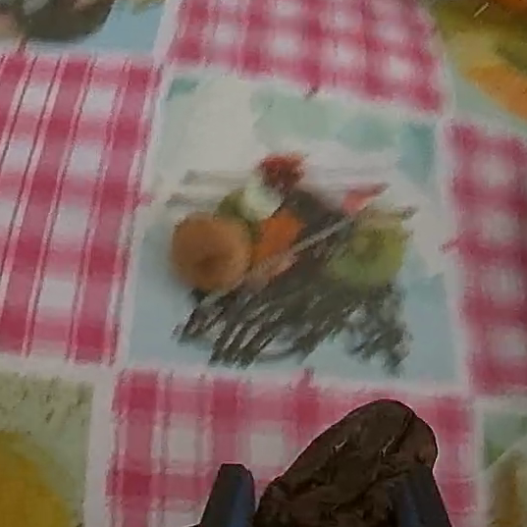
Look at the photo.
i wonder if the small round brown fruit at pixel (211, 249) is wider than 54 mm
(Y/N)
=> N
